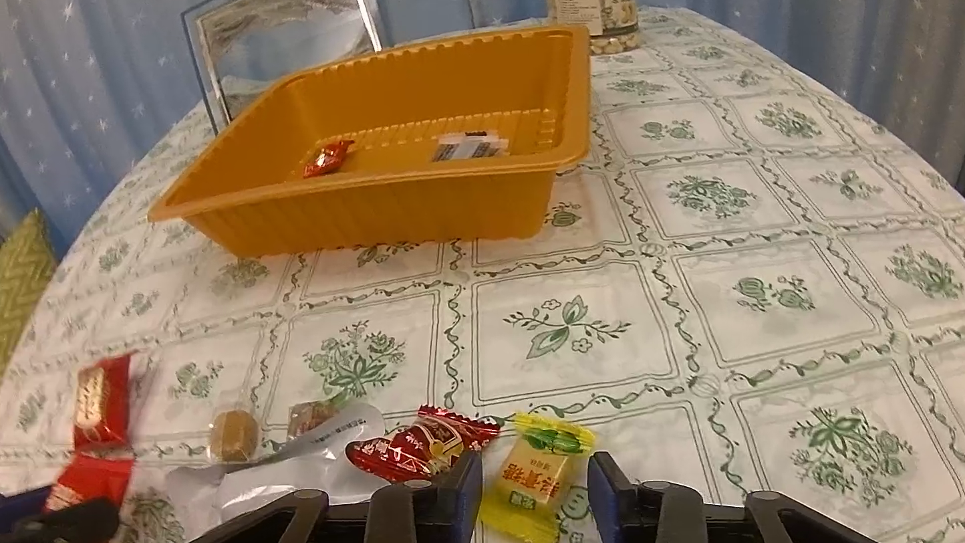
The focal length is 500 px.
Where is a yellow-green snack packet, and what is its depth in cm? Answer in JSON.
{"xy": [521, 504], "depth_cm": 15.8}
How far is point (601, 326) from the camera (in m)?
0.217
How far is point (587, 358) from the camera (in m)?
0.206
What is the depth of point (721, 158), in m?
0.296
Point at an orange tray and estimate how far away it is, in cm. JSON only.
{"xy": [521, 84], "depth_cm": 35.0}
